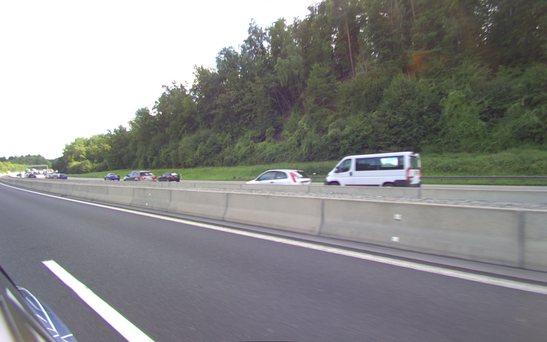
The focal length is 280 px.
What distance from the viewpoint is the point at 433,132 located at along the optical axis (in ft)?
133

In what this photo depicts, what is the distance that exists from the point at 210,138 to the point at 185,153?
25.6 ft

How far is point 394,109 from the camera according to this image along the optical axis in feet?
144

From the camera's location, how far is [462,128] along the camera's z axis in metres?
37.6

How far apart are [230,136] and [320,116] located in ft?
75.2

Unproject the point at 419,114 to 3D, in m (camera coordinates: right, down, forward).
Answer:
(21.89, -7.89, 41.35)

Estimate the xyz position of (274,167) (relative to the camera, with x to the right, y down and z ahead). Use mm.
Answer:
(933, -485, 50005)

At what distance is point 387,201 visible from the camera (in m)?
6.86

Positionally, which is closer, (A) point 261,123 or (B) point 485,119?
(B) point 485,119

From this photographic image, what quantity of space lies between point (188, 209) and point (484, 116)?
42012mm

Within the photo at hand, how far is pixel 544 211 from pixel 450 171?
8.92m

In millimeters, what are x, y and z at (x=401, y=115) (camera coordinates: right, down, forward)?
(19119, -7618, 41074)

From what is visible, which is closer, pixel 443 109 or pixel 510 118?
pixel 510 118

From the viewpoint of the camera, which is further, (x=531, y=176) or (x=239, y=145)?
(x=239, y=145)

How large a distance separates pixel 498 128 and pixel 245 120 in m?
54.4

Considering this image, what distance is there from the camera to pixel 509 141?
34304 millimetres

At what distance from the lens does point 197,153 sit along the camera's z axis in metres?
73.2

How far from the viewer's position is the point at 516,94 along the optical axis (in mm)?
34861

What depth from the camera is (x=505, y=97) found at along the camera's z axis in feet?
122

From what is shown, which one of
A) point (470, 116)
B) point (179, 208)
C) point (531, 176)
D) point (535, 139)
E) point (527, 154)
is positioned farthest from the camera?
point (470, 116)

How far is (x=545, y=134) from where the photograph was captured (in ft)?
106

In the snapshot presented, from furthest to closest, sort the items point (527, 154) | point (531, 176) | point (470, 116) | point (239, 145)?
point (239, 145) > point (470, 116) > point (527, 154) > point (531, 176)

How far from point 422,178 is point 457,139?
3113 cm
